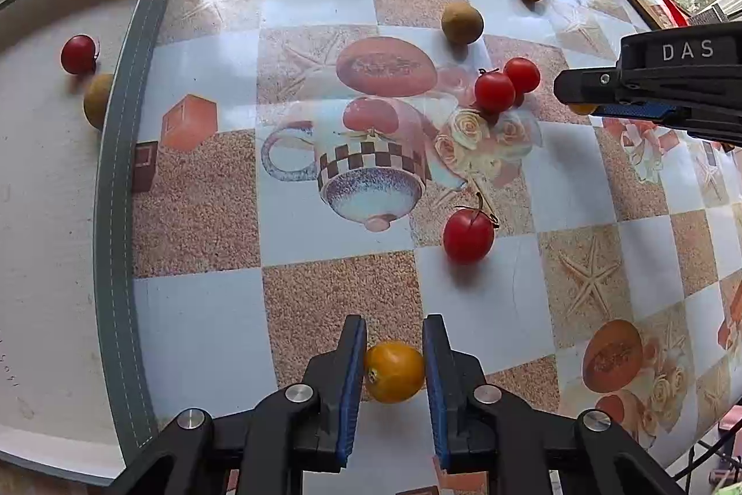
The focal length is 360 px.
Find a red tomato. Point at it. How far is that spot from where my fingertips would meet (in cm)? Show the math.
Where the fingertips would meet: pixel (394, 327), depth ≈ 13.1 cm
Red tomato: pixel (468, 235), depth ≈ 14.4 cm
Ahead = object depth - fingertip depth = 14.4 - 13.1 = 1.3 cm
Right of the fingertips ≈ 3.0 cm
Down from the fingertips ≈ -3.4 cm
Distance = √(ahead² + right² + down²) = √(1.3² + 3.0² + (-3.4)²) = 4.7 cm
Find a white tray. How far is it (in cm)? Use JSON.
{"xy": [120, 209], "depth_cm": 11.6}
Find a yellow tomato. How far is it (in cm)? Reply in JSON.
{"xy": [395, 371], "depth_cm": 10.4}
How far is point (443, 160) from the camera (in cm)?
16.8
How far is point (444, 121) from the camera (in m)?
0.172
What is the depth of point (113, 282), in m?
0.104
